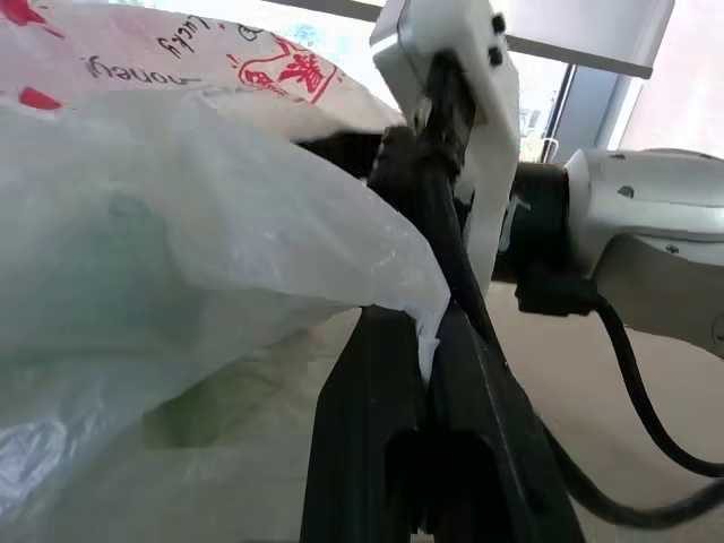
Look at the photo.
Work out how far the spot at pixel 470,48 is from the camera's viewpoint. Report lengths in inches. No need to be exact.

4 in

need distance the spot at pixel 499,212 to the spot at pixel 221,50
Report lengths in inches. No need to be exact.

6 in

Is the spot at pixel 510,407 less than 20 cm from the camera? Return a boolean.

true

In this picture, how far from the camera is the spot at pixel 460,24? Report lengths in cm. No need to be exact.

11 cm

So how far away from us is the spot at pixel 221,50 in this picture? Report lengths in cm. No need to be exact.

20 cm

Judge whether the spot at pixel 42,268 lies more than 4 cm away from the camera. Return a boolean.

true

